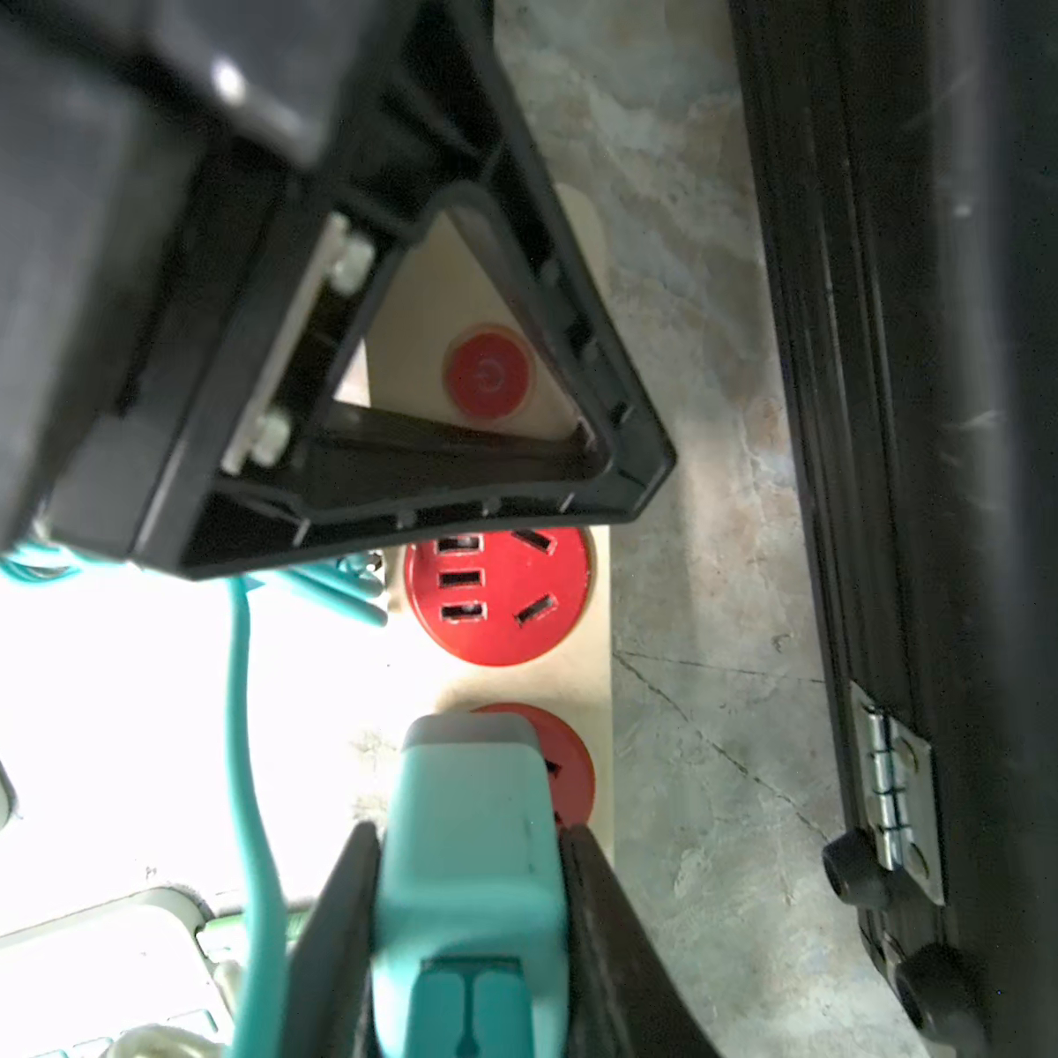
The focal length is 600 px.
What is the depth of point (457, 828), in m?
0.083
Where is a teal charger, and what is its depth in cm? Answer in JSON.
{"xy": [470, 905], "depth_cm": 7.3}
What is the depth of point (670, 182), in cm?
13.1
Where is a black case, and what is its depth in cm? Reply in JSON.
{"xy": [1022, 163], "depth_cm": 7.2}
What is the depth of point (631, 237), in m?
0.133
